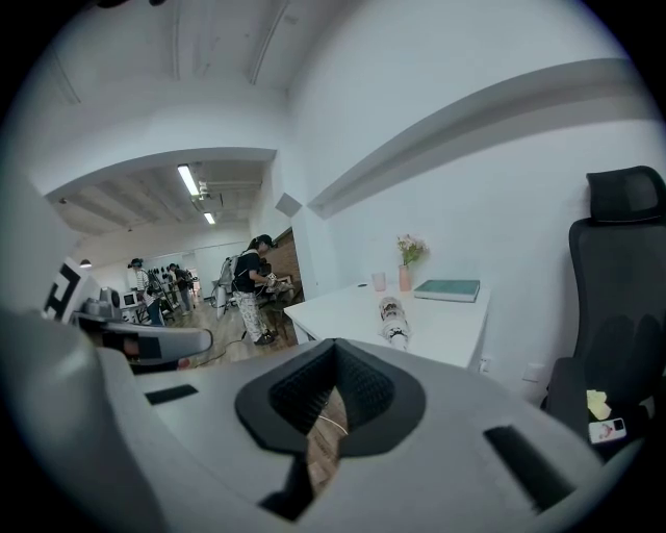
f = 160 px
Operator: What distance is pixel (x=229, y=208) from the camera at in inches? No need to be exact.
Robot: 171 inches.
Operator: In this picture, how far from the camera is pixel (x=244, y=200) in inches? No need to be exact.
Robot: 162 inches.
Operator: Is pixel (x=461, y=304) at a shallower depth than pixel (x=427, y=143)?
Robot: Yes.
Operator: Which one is deeper in the image, pixel (x=208, y=288) or pixel (x=305, y=126)?
Robot: Pixel (x=208, y=288).
Operator: How far into the scene is pixel (x=402, y=143), counting from the camera in inches? No need to be exact.
Robot: 24 inches.
Operator: How far is it from pixel (x=244, y=200) over to pixel (x=402, y=143) in inches? No need to be exact.
Robot: 188 inches.
